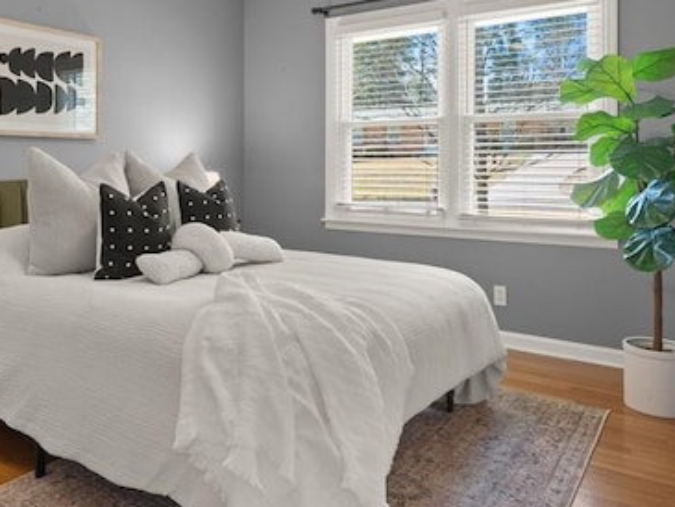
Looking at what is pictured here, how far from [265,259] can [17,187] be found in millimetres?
1505

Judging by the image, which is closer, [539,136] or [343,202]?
[539,136]

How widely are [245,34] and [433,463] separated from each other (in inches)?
151

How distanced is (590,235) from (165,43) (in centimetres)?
312

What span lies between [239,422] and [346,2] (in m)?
3.75

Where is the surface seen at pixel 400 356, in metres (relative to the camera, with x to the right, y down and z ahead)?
(0.20, 0.33, 2.07)

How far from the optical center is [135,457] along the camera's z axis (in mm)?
1817

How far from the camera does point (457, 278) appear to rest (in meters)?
2.88

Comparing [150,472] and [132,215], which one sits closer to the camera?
[150,472]

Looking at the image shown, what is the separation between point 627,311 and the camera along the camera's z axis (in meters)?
3.83

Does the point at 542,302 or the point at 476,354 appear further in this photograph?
the point at 542,302

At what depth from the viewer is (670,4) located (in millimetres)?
3570

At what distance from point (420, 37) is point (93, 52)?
88.4 inches

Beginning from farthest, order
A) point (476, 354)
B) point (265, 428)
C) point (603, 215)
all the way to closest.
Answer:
point (603, 215), point (476, 354), point (265, 428)

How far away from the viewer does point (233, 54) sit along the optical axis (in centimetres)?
492

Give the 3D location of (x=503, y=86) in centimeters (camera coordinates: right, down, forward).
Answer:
(106, -109, 405)

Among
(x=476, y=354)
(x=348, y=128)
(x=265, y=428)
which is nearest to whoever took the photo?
(x=265, y=428)

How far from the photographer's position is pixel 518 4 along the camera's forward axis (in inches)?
155

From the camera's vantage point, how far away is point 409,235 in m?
4.45

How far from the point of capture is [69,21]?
3524 mm

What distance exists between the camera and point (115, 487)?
7.11 feet

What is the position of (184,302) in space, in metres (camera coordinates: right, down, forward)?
(-0.53, 0.17, 2.03)

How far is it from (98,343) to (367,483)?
0.95m
